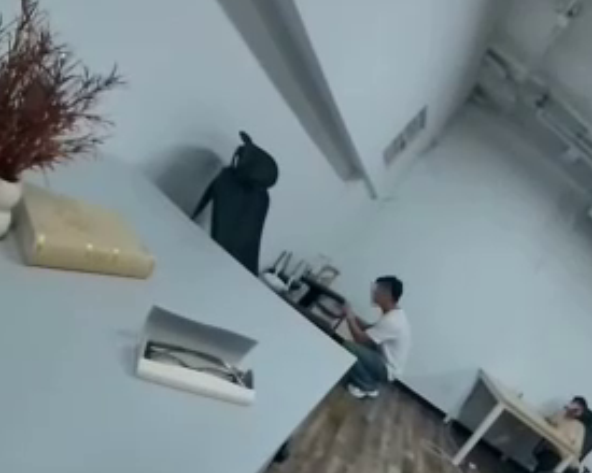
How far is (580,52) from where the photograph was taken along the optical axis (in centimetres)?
177.0

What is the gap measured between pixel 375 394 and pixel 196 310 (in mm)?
2301

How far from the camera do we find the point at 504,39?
2270mm

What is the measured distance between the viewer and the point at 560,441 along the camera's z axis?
5.992 ft

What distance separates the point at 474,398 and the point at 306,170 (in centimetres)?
273.7

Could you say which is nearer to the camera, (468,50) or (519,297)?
(468,50)

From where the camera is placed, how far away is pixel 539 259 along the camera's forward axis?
270.7 centimetres

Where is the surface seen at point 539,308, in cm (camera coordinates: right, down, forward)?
(241.4, 65.7, 262.4)

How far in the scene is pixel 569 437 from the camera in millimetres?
1959

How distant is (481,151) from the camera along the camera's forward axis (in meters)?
3.104

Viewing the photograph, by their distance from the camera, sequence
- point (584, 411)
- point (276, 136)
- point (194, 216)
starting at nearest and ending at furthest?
1. point (194, 216)
2. point (276, 136)
3. point (584, 411)

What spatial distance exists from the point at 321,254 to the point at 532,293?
2251 mm

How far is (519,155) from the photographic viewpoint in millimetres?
2948

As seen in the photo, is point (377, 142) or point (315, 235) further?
point (315, 235)

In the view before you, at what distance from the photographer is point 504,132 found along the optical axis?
304.6cm

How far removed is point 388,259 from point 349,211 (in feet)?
2.022

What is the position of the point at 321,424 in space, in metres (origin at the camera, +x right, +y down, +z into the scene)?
(0.081, 1.132, 1.844)
